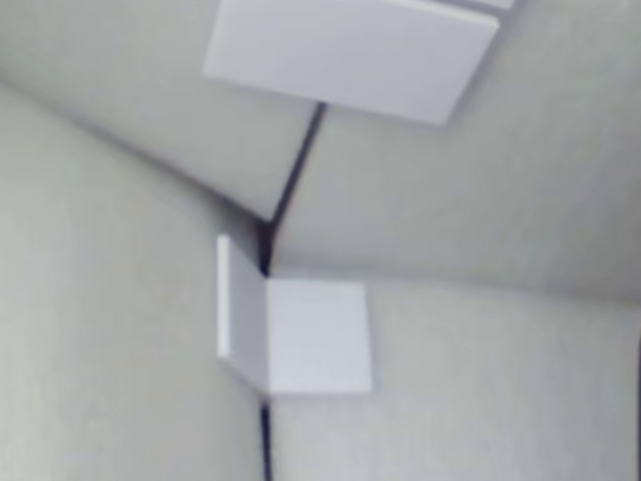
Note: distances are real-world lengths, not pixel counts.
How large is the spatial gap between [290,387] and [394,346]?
73mm

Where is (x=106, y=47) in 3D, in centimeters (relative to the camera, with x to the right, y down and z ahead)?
(-9.7, -8.8, 47.4)

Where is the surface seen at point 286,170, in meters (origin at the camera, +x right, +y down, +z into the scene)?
(-0.019, -0.039, 0.554)

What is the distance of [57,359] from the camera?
425 mm

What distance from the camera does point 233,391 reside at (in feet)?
1.741

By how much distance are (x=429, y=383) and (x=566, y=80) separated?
20.4 centimetres

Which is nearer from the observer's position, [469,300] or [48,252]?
[48,252]

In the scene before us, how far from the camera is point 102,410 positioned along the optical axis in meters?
0.433

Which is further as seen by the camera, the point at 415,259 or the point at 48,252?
the point at 415,259

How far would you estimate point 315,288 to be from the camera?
1.992 ft

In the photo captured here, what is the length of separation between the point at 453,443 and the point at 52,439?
25.1 cm

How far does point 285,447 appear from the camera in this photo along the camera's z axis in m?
0.549

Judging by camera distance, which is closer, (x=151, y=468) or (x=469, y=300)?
(x=151, y=468)

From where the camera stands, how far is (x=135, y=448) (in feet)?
1.444

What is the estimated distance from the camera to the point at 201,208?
1.845 feet

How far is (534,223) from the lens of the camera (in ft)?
1.940

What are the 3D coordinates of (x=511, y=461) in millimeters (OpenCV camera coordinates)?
(113, 132, 575)

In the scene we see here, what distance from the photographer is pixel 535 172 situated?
1.815ft

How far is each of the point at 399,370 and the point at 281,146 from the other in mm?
156

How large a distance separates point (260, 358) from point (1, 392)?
0.188 m

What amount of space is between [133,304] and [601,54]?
0.257 m
